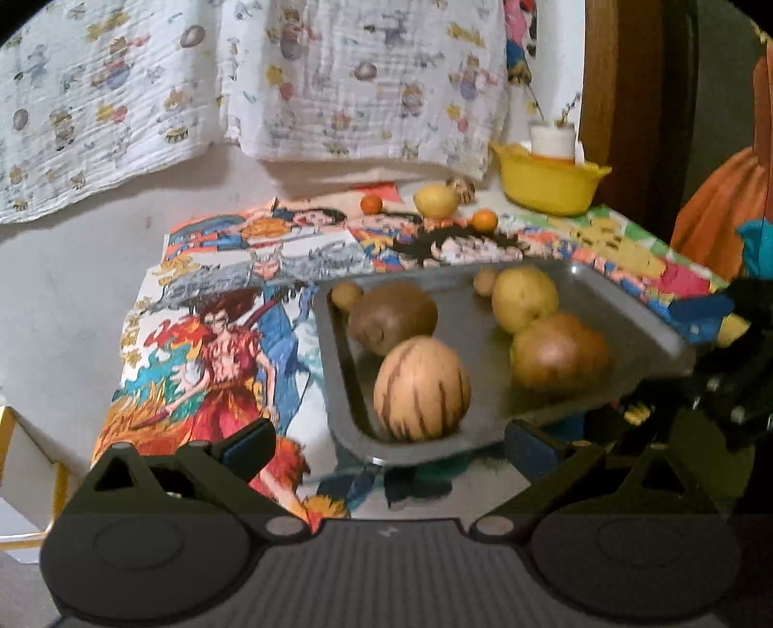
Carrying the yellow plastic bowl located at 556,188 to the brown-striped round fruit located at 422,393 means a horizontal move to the left in the frame.
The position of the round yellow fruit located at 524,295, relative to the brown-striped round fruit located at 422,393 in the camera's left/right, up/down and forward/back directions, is 8 cm right, 6 cm up and 7 cm forward.
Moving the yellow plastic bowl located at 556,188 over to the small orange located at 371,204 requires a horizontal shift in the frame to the left.
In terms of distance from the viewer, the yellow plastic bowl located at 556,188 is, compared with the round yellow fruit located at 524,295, farther.
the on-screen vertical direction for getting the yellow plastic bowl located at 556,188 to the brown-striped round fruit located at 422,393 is down
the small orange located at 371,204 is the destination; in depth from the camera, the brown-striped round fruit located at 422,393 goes farther
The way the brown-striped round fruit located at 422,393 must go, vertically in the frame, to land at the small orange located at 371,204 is up.
